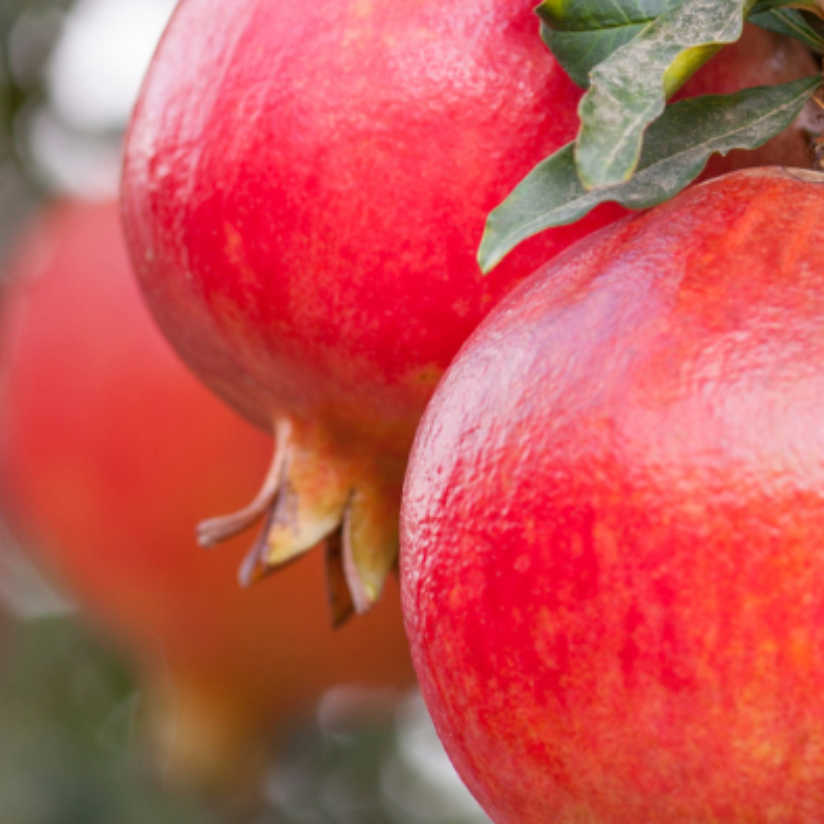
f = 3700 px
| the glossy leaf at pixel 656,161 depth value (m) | 0.38 |
